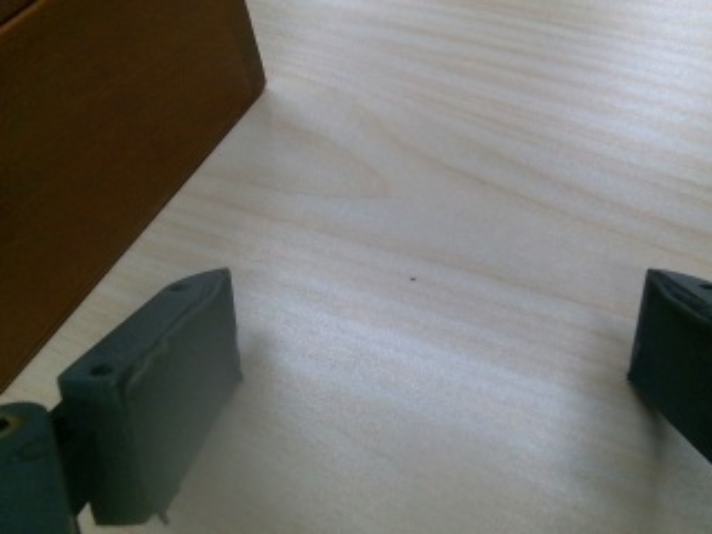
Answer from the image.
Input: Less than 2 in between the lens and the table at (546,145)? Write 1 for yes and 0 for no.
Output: 0
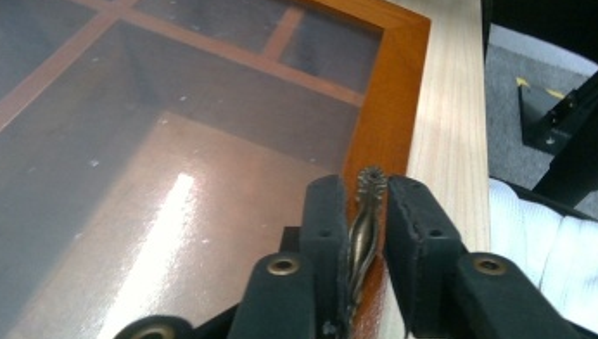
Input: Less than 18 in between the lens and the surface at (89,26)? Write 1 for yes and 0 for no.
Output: 1
